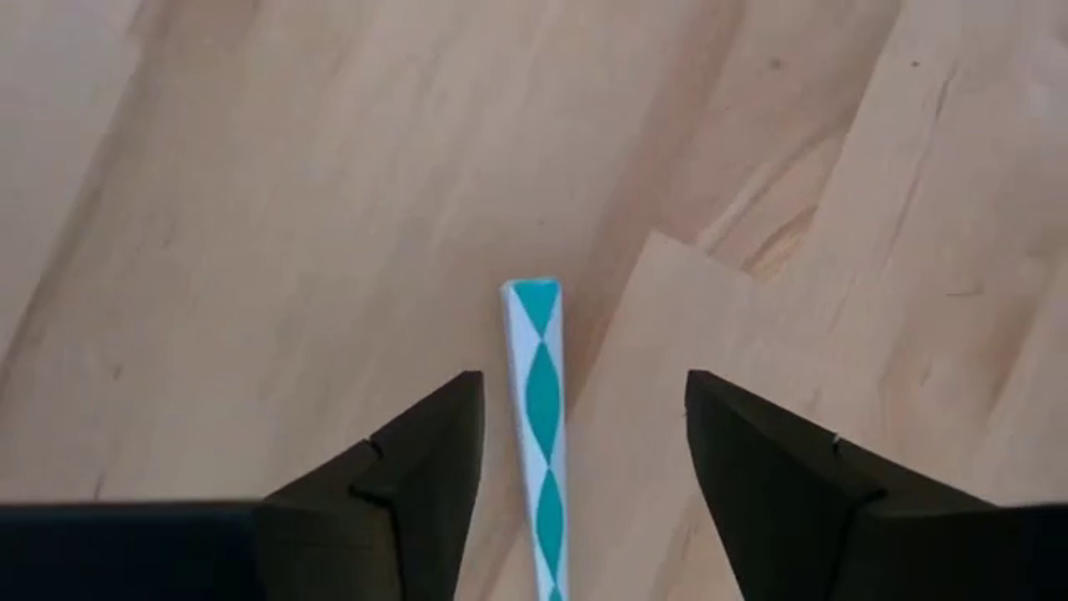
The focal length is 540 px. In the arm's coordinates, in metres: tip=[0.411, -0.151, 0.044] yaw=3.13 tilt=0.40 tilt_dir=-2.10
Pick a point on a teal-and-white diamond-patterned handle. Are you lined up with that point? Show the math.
Teal-and-white diamond-patterned handle: at (531, 294)
Spot straight below the gripper: (549, 376)
Gap right in the picture ≈ -0.005 m
Gap up in the picture ≈ 0.022 m
Picture right, in the arm's axes = (cos(yaw), sin(yaw)) = (cos(3.13), sin(3.13)) = (-1.000, 0.012)
Picture up, in the arm's axes = (-sin(yaw), cos(yaw)) = (-0.012, -1.000)
Move = gap right · picture right + gap up · picture up = -0.005 · (-1.000, 0.012) + 0.022 · (-0.012, -1.000) = (0.005, -0.022) m
Goal = tip + move = (0.411, -0.151) + (0.005, -0.022) = (0.416, -0.173) m
Length of the move = √(0.005² + (-0.022)²) = 0.023 m
Lined up (within 0.02 m)? 0.023 ≥ 0.02, so no
